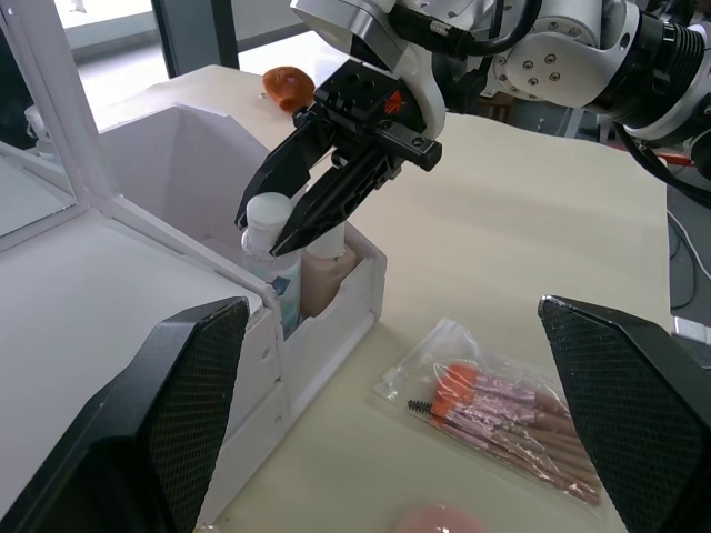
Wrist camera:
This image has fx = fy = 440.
Euclidean the surface at (209, 308)–the surface at (231, 61): 1.11 m.
Euclidean the surface at (417, 91)–the surface at (483, 396): 0.19 m.
Euclidean the surface at (239, 150)–the surface at (220, 50): 0.85 m.
the surface at (417, 91) depth estimate: 0.22 m.
the surface at (209, 308) vs the surface at (220, 50) farther: The surface at (220, 50).
depth to the surface at (483, 396): 0.29 m.
the surface at (231, 61) depth estimate: 1.05 m.
camera-to-surface at (239, 150) distance: 0.30 m.
